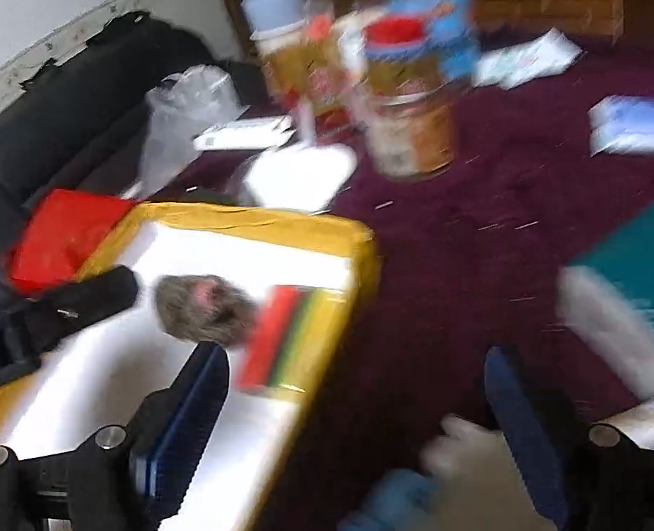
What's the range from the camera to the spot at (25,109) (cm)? 98.9 centimetres.
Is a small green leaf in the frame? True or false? False.
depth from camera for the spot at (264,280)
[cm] 32.2 centimetres.
